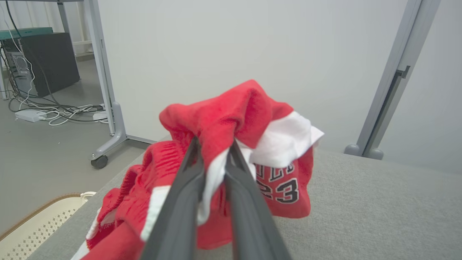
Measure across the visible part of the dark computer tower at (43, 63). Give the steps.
Actual size ≈ 51.4 cm
Edge pixels: (11, 71), (74, 56)
Size in pixels = √((74 - 11)² + (71 - 56)²) = 65 px
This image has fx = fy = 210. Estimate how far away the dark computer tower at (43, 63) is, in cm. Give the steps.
Depth = focal length × actual size / size in pixels = 210 × 51.4 / 65 = 166.1 cm
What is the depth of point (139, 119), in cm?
95.6
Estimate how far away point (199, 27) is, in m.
0.68
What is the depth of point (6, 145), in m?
1.07
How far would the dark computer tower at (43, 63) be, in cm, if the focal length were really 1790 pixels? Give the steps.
Depth = focal length × actual size / size in pixels = 1790 × 51.4 / 65 = 1415.5 cm
